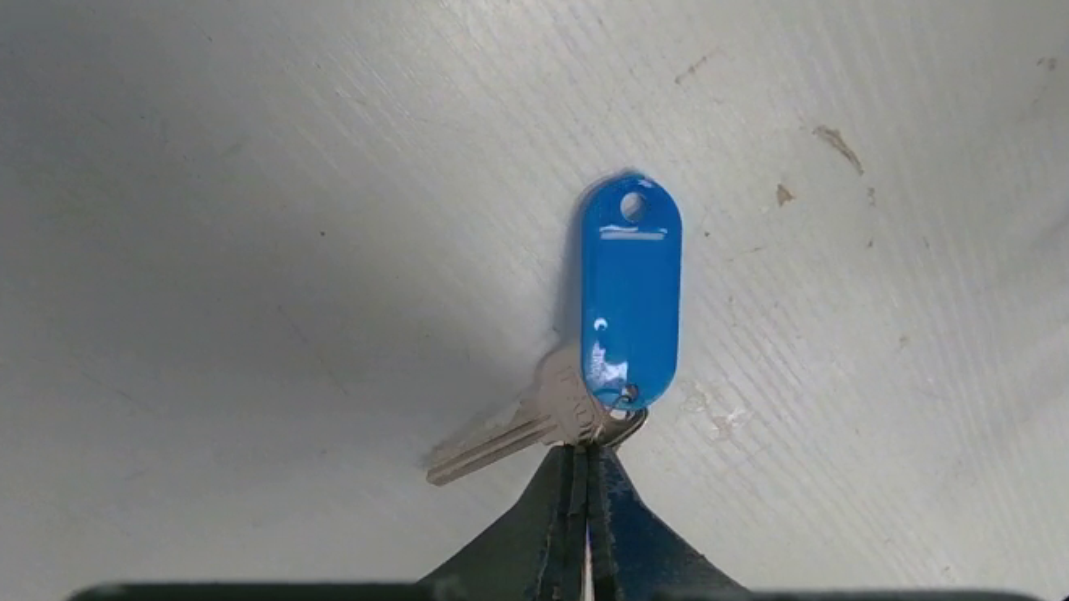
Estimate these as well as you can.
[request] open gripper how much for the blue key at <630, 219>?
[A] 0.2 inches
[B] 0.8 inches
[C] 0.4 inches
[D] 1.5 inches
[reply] [B] 0.8 inches
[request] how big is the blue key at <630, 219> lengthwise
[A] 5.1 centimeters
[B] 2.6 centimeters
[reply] [A] 5.1 centimeters
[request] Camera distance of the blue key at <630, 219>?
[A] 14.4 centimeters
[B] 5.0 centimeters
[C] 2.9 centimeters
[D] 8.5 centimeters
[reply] [A] 14.4 centimeters
